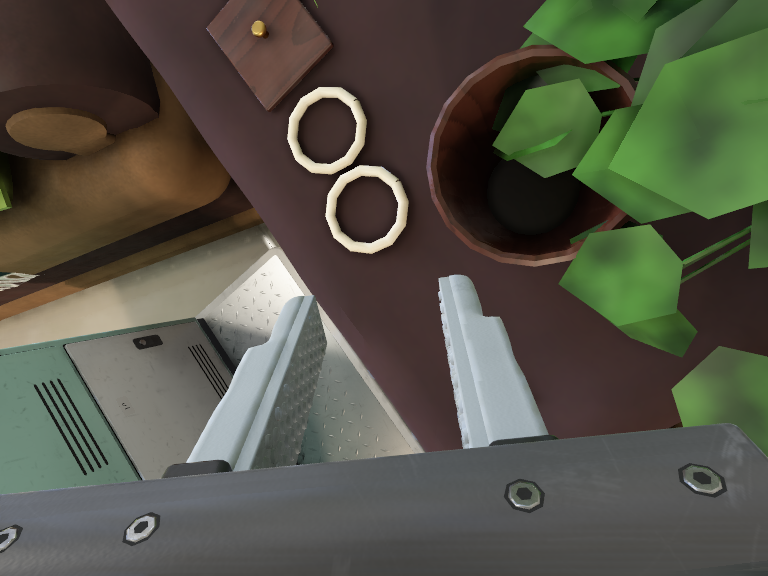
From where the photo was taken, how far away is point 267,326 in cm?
97.7

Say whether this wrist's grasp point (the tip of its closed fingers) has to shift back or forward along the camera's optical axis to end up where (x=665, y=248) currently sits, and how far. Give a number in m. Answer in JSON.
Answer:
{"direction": "forward", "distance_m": 0.025}

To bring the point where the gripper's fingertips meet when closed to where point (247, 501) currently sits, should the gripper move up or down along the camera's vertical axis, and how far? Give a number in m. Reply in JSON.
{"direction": "down", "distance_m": 0.021}

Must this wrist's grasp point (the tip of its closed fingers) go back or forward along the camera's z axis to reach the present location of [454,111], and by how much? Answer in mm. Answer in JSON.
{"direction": "forward", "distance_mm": 66}

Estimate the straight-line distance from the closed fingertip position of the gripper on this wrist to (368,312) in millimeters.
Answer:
193

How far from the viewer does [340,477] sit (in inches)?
2.46

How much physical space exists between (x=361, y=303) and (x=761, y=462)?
0.982 ft

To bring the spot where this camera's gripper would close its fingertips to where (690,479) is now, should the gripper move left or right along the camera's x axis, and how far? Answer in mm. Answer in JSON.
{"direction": "right", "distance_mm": 37}

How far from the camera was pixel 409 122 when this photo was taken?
1.093ft

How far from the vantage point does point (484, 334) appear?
0.362ft

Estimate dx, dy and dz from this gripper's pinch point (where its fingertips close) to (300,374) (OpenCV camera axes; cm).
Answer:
(-2.2, 1.6, -3.0)

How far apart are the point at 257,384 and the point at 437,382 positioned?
0.786 ft

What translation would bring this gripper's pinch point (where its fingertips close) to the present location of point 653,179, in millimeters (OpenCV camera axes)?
(101, -48, 13)

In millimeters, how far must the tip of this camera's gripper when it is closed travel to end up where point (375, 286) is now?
195

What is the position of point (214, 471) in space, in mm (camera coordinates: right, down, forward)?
(-30, 33, 80)

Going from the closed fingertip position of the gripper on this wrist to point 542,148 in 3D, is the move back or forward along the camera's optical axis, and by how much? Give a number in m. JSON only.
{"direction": "forward", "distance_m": 0.058}

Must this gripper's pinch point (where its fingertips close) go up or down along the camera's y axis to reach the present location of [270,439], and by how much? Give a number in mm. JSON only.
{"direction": "down", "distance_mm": 24}

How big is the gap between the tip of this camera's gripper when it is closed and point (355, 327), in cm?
19.8

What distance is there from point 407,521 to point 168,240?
114.2 centimetres

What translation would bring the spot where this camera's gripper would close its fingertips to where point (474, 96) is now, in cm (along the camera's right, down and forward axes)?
(4.6, -10.3, 7.0)
